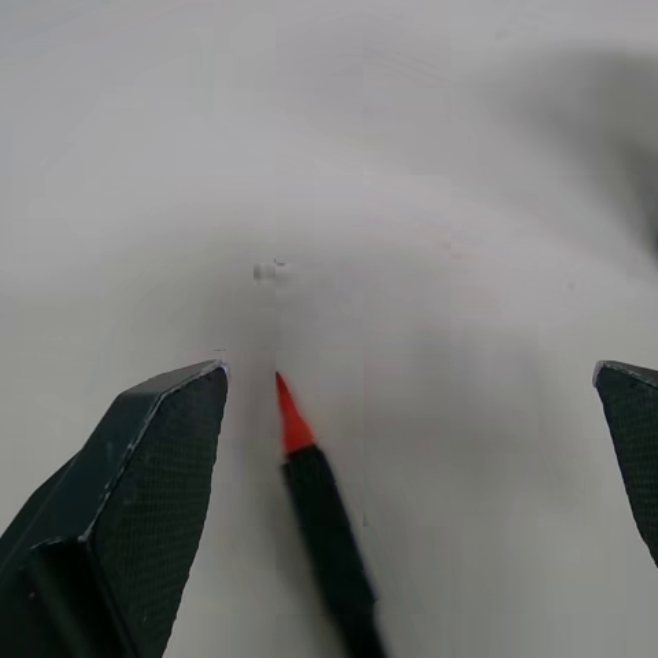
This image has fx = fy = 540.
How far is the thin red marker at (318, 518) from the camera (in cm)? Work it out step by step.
Actual size ≈ 1.2 cm
Endpoints: (299, 525), (344, 510)
Size in pixels = sqrt((344 - 299)^2 + (525 - 510)^2) = 47 px
Distance from the camera = focal length * actual size / size in pixels = 540 * 1.2 / 47 = 13.8 cm
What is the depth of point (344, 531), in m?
0.14
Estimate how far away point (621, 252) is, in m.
0.19
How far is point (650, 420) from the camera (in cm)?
8.5
